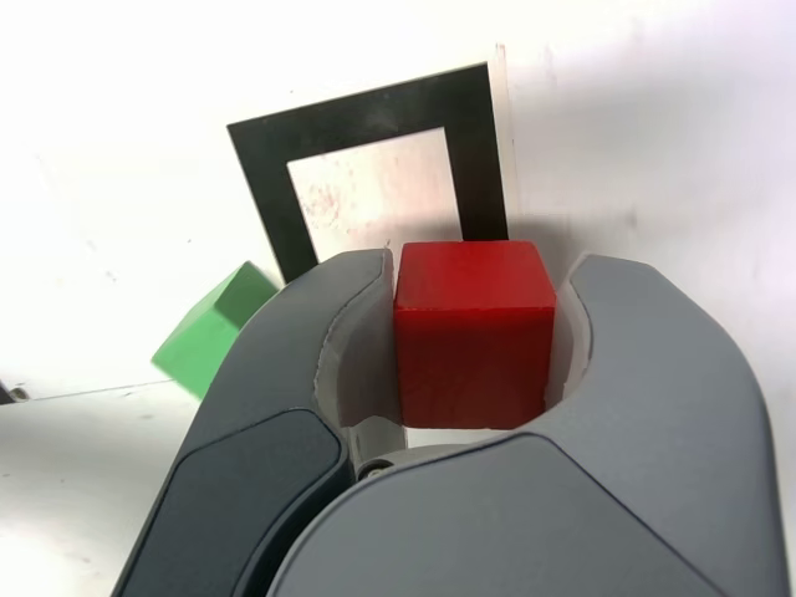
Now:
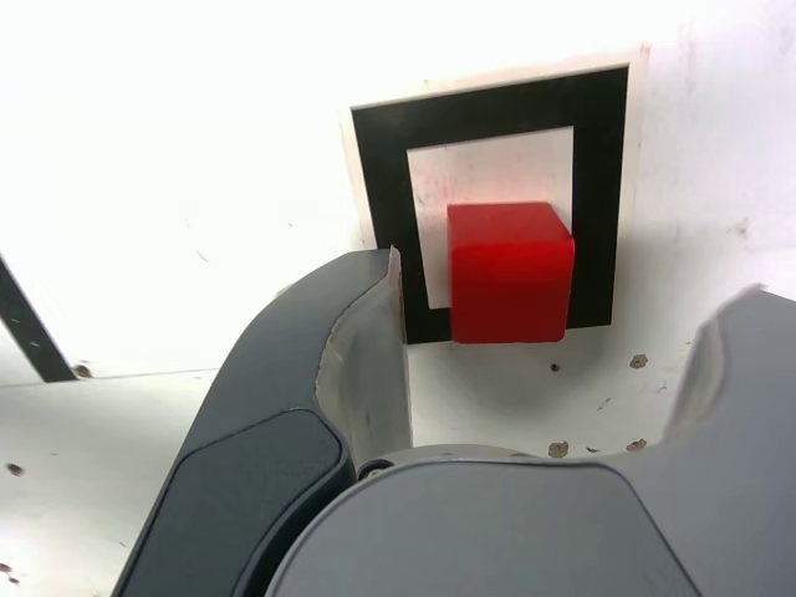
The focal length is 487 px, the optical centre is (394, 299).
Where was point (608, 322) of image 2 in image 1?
hidden
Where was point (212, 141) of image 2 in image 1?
[102, 165]
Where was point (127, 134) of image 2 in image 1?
[22, 164]
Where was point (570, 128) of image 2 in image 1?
[440, 129]
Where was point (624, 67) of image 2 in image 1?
[483, 66]
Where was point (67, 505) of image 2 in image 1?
[27, 525]
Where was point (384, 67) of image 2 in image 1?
[251, 84]
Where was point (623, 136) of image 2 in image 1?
[495, 133]
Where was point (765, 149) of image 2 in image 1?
[638, 138]
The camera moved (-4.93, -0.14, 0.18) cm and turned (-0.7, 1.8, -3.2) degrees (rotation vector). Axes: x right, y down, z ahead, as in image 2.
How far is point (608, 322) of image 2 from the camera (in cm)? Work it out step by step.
In image 1: hidden, so can't triangulate
Depth by eye ≈ 21.7 cm
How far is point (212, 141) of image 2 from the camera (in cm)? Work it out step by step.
In image 1: (102, 165)
Lens distortion: small
Corrected for the turn = (102, 165) rotated by (0.7, -1.8, 3.2) degrees = (88, 139)
Shift in x = 88 - 212 = -124 px
Pixels from centre = 88 - 394 = -306 px
Depth = (focal length × move right - pixels from centre × move ahead) / shift = (487 × (-4.93) - (-306) × 0.18) / (-124) = (-2400.91 - (-55.08)) / (-124) = -2345.83 / (-124) = 18.9 cm
